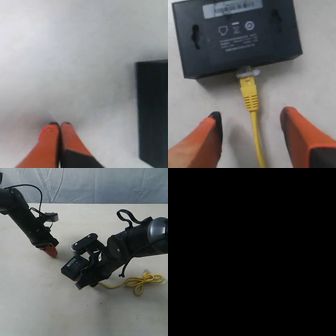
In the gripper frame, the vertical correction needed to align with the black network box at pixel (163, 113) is 0.4 centimetres up.
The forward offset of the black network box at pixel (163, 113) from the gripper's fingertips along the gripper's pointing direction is 2.1 centimetres.
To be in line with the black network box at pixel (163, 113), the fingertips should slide 7.2 centimetres right.
